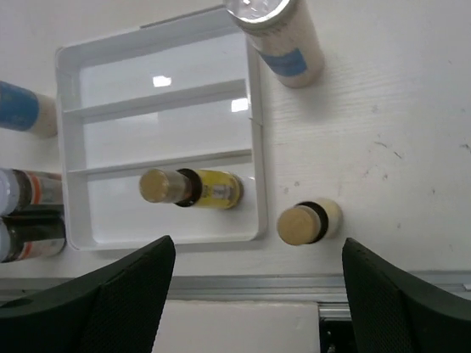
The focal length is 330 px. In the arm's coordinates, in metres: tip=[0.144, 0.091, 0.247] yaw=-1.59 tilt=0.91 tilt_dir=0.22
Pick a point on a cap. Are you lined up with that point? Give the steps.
Cap: at (299, 224)
Spot straight below the gripper: (300, 230)
Gap right in the picture ≈ -0.001 m
Gap up in the picture ≈ 0.005 m
Picture right, in the arm's axes = (cos(yaw), sin(yaw)) = (cos(-1.59), sin(-1.59)) = (-0.019, -1.000)
Picture up, in the arm's axes = (-sin(yaw), cos(yaw)) = (1.000, -0.019)
Move = gap right · picture right + gap up · picture up = -0.001 · (-0.019, -1.000) + 0.005 · (1.000, -0.019) = (0.005, 0.001) m
Target = tip + move = (0.144, 0.091) + (0.005, 0.001) = (0.149, 0.092) m
Length of the move = √(0.005² + 0.001²) = 0.005 m
Lined up (within 0.02 m)? 0.005 < 0.02, so yes
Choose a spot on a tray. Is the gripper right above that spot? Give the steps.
Tray: at (163, 95)
Spot straight below the gripper: (300, 230)
Gap right in the picture ≈ -0.209 m
Gap up in the picture ≈ 0.156 m
Picture right, in the arm's axes = (cos(yaw), sin(yaw)) = (cos(-1.59), sin(-1.59)) = (-0.019, -1.000)
Picture up, in the arm's axes = (-sin(yaw), cos(yaw)) = (1.000, -0.019)
Move = gap right · picture right + gap up · picture up = -0.209 · (-0.019, -1.000) + 0.156 · (1.000, -0.019) = (0.160, 0.206) m
Target = tip + move = (0.144, 0.091) + (0.160, 0.206) = (0.304, 0.297) m
Length of the move = √(0.160² + 0.206²) = 0.261 m
Lined up (within 0.02 m)? 0.261 ≥ 0.02, so no
